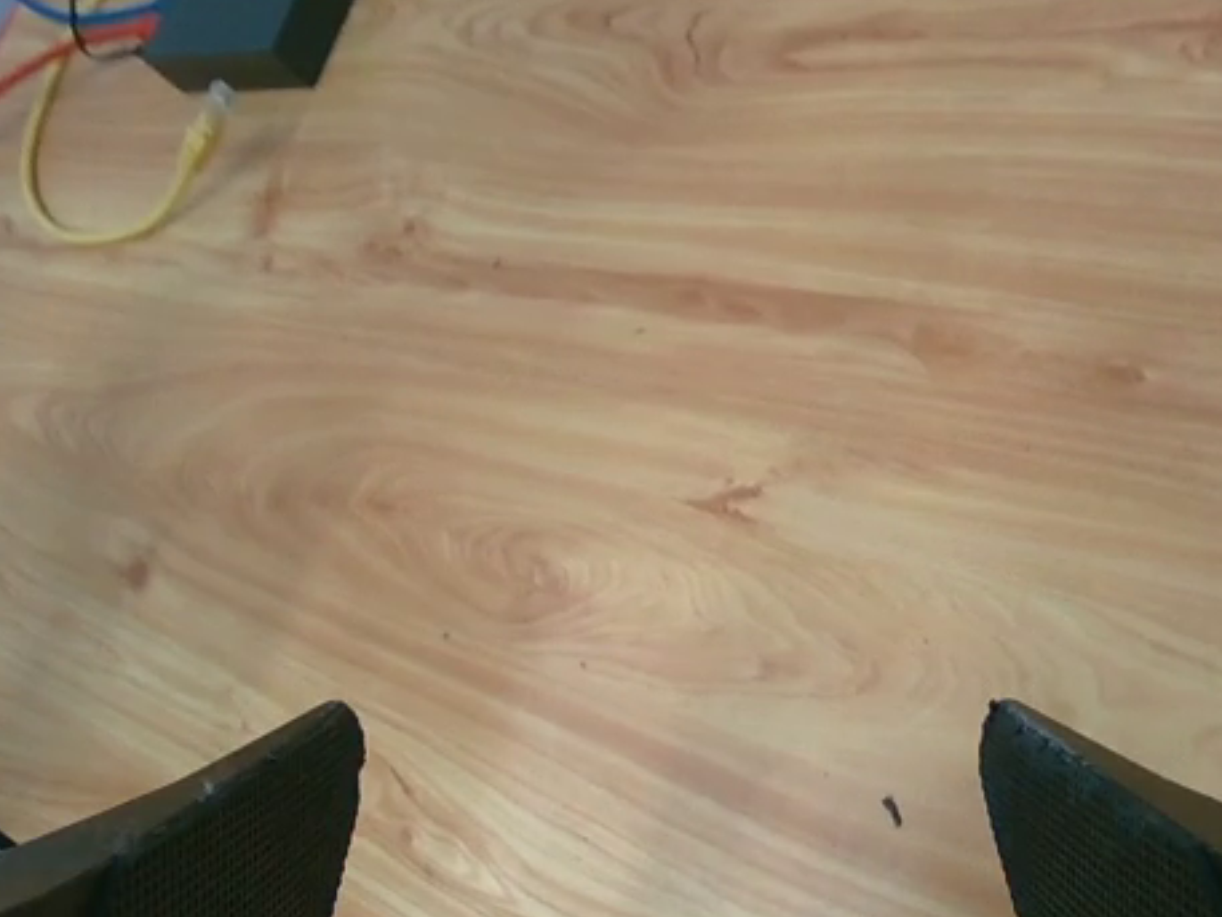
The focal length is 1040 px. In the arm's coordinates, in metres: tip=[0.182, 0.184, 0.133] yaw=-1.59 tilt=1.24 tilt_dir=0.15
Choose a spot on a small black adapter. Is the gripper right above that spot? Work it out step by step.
Small black adapter: pixel (252, 25)
Spot straight below the gripper: (894, 828)
Gap right in the image ~ -0.255 m
Gap up in the image ~ 0.355 m
Image right, in the arm's axes = (cos(yaw), sin(yaw)) = (cos(-1.59), sin(-1.59)) = (-0.019, -1.000)
Image up, in the arm's axes = (-sin(yaw), cos(yaw)) = (1.000, -0.019)
Move = gap right * image right + gap up * image up = -0.255 * (-0.019, -1.000) + 0.355 * (1.000, -0.019) = (0.360, 0.248) m
New position = tip + move = (0.182, 0.184) + (0.360, 0.248) = (0.542, 0.432) m
Distance to move = sqrt(0.360**2 + 0.248**2) = 0.437 m
Lined up (within 0.02 m)? 0.437 >= 0.02, so no
